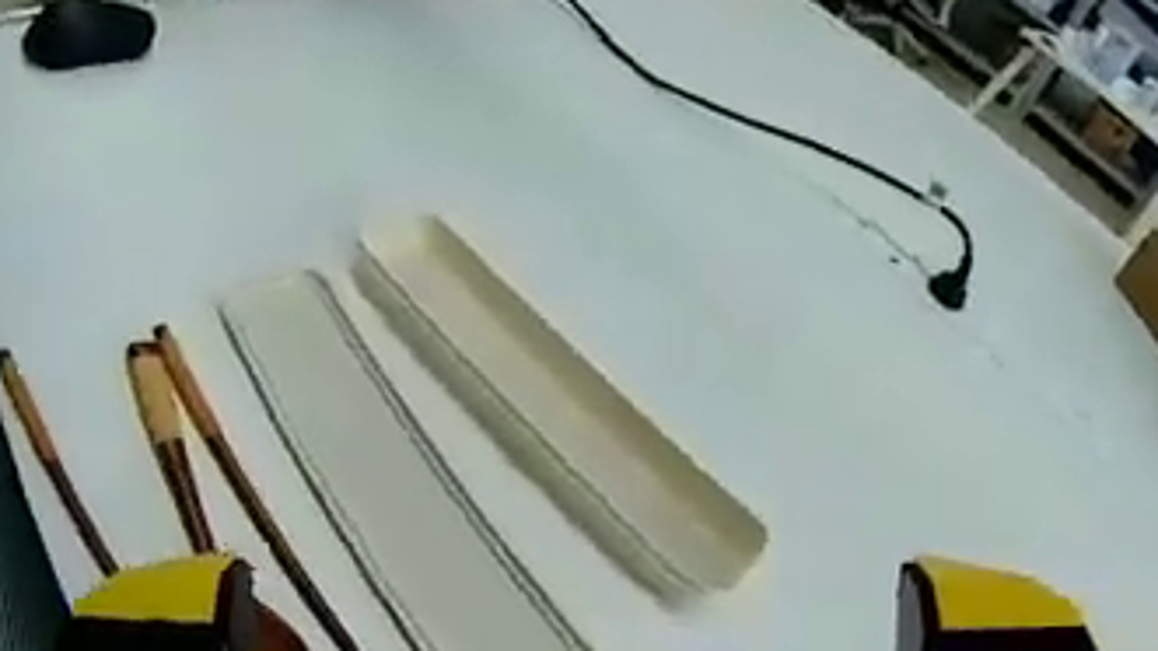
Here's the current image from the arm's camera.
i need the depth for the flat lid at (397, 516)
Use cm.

27.9 centimetres.

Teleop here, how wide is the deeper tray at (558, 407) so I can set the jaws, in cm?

5.9 centimetres.

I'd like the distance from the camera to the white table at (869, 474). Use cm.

37.9 centimetres.

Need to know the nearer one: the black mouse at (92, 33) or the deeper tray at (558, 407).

The deeper tray.

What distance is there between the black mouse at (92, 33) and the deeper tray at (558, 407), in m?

0.399 metres.

